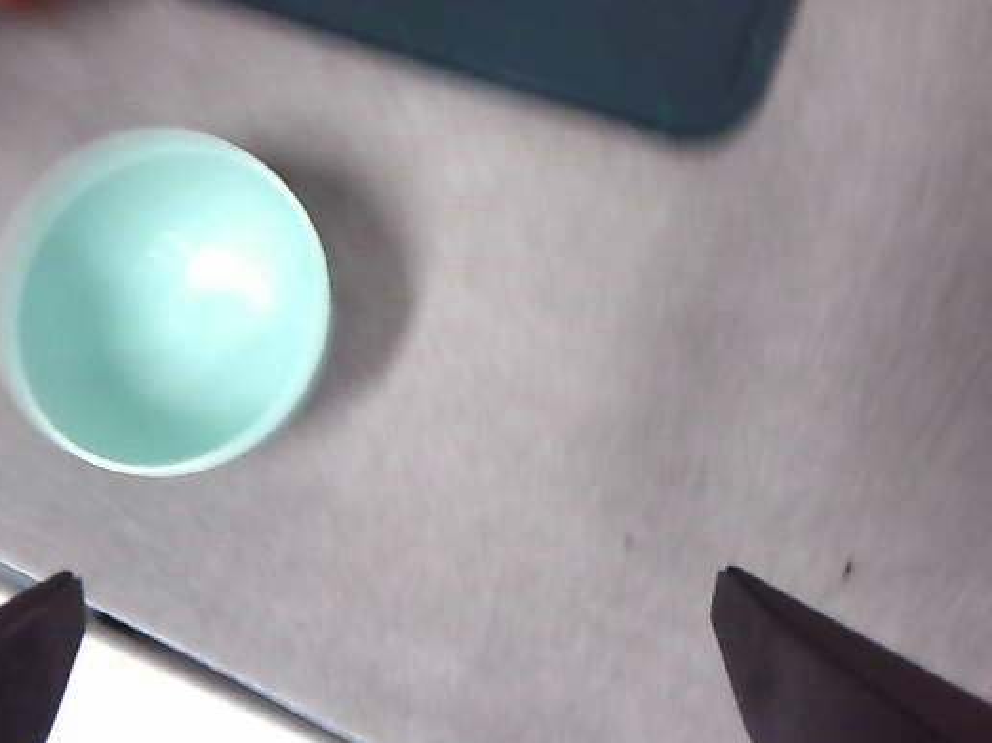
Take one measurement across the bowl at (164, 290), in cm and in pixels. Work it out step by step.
Actual size: about 12.9 cm
Opposite edges: (161, 130), (161, 475)
Size in the image = 475 - 130 = 345 px
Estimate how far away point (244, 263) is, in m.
0.357
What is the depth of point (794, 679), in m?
0.100
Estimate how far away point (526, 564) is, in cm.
32.1
